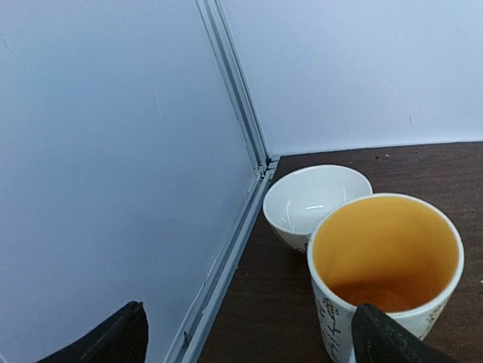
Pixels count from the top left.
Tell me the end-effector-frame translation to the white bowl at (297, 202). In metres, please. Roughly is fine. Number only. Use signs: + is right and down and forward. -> (0.06, 0.05, 0.20)
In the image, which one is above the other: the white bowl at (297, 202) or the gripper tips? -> the white bowl at (297, 202)
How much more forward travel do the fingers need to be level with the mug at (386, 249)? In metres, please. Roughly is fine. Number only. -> 0.06
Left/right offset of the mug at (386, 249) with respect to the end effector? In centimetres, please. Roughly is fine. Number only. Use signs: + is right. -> 9
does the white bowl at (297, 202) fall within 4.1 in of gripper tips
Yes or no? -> no
